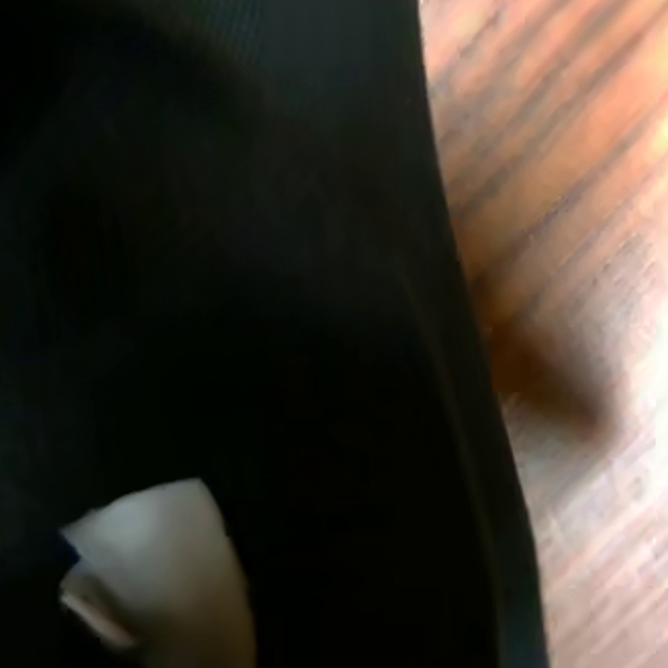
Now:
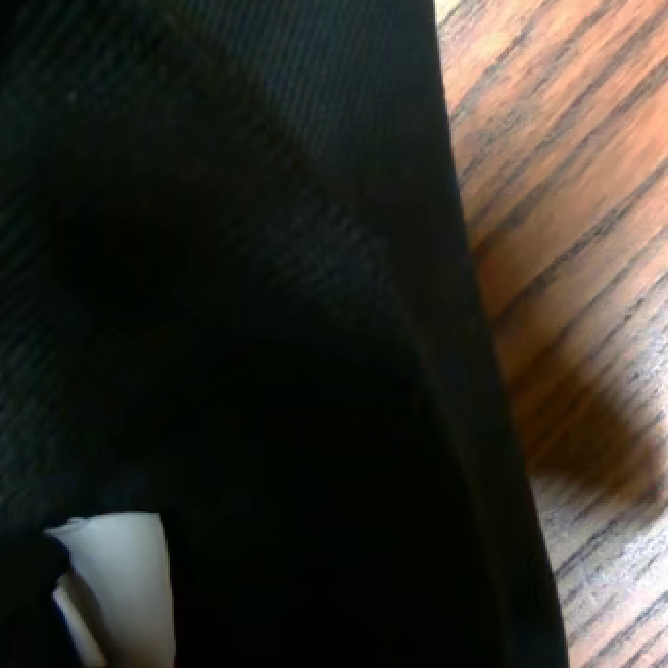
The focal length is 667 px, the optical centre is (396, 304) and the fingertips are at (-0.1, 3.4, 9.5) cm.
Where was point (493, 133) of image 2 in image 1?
[469, 108]
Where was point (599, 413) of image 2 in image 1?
[567, 373]
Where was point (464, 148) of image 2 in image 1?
[442, 121]
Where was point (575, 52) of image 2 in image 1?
[545, 32]
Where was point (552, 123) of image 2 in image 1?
[525, 99]
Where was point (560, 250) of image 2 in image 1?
[532, 218]
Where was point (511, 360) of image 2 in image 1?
[486, 324]
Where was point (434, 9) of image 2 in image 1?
out of view
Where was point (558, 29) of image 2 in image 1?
[531, 11]
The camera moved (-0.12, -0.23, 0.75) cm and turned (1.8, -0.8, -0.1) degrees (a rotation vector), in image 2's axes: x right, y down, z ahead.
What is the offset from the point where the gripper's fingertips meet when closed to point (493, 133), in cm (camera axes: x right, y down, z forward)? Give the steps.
Match in image 1: (469, 108)
Lens distortion: small
Corrected for the turn = (469, 108) rotated by (-1.8, 0.8, 0.1) degrees = (478, 130)
Parallax in x = 478 - 493 = -15 px
Pixels from centre = 478 - 396 = 82 px
Depth = (focal length * move right - pixels from centre * move ahead) / parallax = (667 * (-0.12) - 82 * 0.75) / (-15) = (-80.04 - 61.5) / (-15) = -141.54 / (-15) = 9.4 cm
Right of the camera = (x - centre x) * depth / focal length = (493 - 396) * 9.4 / 667 = 1.4 cm
Down from the camera = (y - centre y) * depth / focal length = (133 - 304) * 9.4 / 667 = -2.4 cm
From the fingertips = (right, down, depth) - fingertips = (1.4, -2.4, 9.4) - (-0.1, 3.4, 9.5) = (1.5, -5.8, -0.1) cm
Would the fingertips close on that exact spot? no
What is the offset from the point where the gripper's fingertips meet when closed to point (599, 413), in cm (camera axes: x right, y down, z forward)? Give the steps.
Match in image 1: (567, 373)
Lens distortion: small
Corrected for the turn = (567, 373) rotated by (-1.8, 0.8, 0.1) degrees = (577, 395)
Parallax in x = 577 - 599 = -22 px
Pixels from centre = 577 - 396 = 181 px
Depth = (focal length * move right - pixels from centre * move ahead) / parallax = (667 * (-0.12) - 181 * 0.75) / (-22) = (-80.04 - 135.75) / (-22) = -215.79 / (-22) = 9.8 cm
Right of the camera = (x - centre x) * depth / focal length = (599 - 396) * 9.8 / 667 = 3.0 cm
Down from the camera = (y - centre y) * depth / focal length = (413 - 304) * 9.8 / 667 = 1.6 cm
From the fingertips = (right, down, depth) - fingertips = (3.0, 1.6, 9.8) - (-0.1, 3.4, 9.5) = (3.1, -1.8, 0.3) cm
Would the fingertips close on that exact spot? maybe
